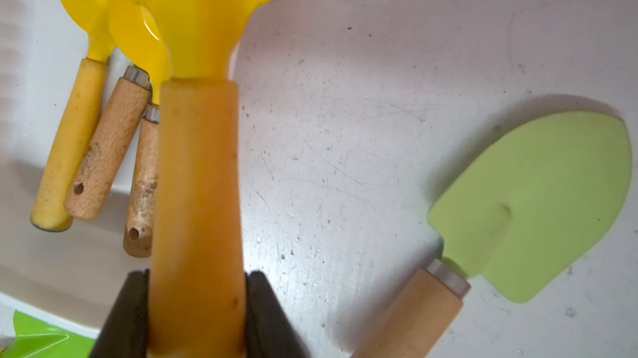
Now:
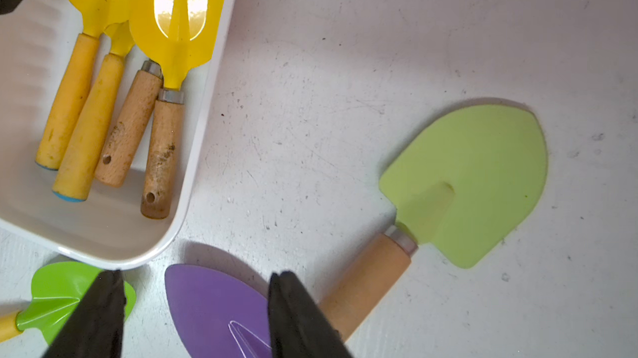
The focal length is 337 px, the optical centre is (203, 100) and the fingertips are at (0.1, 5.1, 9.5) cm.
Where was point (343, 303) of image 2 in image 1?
out of view
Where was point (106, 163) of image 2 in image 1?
[77, 193]
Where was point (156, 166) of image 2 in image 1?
[141, 198]
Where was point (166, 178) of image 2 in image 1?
[152, 212]
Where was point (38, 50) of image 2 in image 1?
[2, 53]
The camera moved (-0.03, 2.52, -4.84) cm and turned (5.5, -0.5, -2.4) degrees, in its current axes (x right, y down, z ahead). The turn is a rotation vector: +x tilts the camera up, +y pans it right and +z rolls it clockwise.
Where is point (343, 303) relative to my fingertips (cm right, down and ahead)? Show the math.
Same point in image 1: out of view, so can't triangulate
Depth ≈ 21.5 cm
Right of the camera ≈ 9.0 cm
Down from the camera ≈ 12.2 cm
Offset = (right, down, depth) − fingertips = (9.0, 12.2, 21.5) − (0.1, 5.1, 9.5) = (8.9, 7.1, 12.0) cm
Between the fingers? no
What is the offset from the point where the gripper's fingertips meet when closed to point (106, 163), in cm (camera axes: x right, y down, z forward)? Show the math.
Same point in image 1: (77, 193)
Lens distortion: small
Corrected for the turn = (77, 193) rotated by (-5.5, 0.5, 2.4) degrees = (72, 223)
Shift in y = 223 − 163 = 60 px
Pixels from centre = 223 − 100 = 123 px
Depth = (focal length × move down − pixels from centre × move ahead) / shift = (337 × 2.52 − 123 × (-4.84)) / 60 = (849.24 − (-595.32)) / 60 = 1444.56 / 60 = 24.1 cm
Right of the camera ≈ -6.9 cm
Down from the camera ≈ 4.2 cm
Offset = (right, down, depth) − fingertips = (-6.9, 4.2, 24.1) − (0.1, 5.1, 9.5) = (-7.0, -0.9, 14.6) cm
Between the fingers? no
